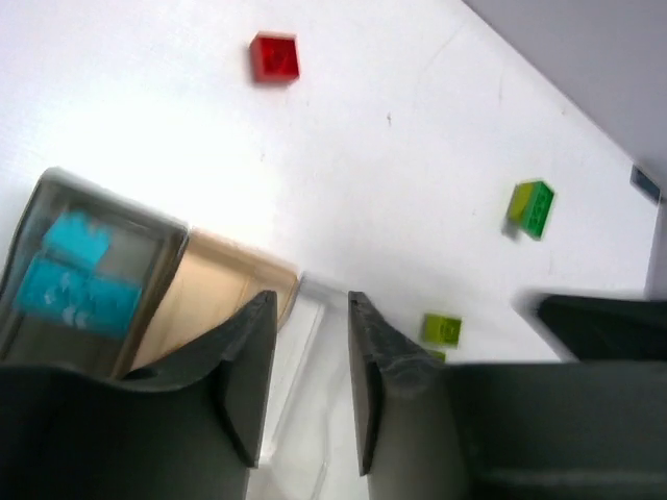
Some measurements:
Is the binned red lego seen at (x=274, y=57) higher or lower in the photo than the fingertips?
higher
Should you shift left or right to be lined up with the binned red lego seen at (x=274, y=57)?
left
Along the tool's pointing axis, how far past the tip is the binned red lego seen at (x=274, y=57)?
roughly 23.7cm
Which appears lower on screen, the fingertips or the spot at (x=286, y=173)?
the fingertips
